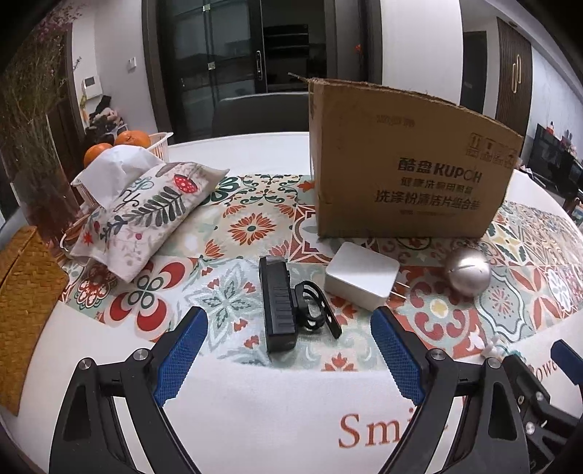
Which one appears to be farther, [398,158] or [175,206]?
[175,206]

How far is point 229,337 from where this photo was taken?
154 mm

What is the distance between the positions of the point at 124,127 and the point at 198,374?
1.92m

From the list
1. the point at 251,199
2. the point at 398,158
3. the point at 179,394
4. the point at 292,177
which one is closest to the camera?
the point at 179,394

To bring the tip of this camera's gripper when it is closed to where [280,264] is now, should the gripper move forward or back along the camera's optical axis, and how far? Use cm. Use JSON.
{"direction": "forward", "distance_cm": 4.1}

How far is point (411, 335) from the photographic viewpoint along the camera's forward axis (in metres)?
0.08

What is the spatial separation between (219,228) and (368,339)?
196 mm

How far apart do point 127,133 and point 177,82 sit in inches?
52.82

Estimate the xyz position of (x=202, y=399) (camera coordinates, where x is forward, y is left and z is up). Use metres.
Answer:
(0.118, 0.058, -0.103)

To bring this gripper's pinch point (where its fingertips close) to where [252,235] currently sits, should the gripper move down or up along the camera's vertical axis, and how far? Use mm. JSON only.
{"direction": "up", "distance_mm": 48}

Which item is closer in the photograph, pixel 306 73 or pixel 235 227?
pixel 235 227

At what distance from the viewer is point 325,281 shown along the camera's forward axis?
17.3 cm

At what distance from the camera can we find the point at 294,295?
0.16 metres

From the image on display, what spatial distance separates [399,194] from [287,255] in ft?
0.40

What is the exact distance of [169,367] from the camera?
2.61 inches

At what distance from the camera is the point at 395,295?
173 mm

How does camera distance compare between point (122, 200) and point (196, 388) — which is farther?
point (122, 200)

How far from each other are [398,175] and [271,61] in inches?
126.24

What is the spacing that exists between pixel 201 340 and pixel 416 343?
3.88 inches

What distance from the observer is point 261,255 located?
215mm

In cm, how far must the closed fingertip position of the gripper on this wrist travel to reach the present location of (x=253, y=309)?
5.2

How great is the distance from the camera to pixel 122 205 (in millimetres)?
191

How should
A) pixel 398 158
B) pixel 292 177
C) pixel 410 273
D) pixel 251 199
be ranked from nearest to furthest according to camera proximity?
1. pixel 398 158
2. pixel 410 273
3. pixel 251 199
4. pixel 292 177

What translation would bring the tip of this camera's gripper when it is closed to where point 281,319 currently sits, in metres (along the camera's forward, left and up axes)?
(0.005, 0.004, -0.010)

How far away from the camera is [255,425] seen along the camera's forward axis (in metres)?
0.11

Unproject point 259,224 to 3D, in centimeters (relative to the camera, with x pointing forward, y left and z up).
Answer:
(25.3, 3.4, 2.6)

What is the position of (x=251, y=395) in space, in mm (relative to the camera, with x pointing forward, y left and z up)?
(122, 24, -96)
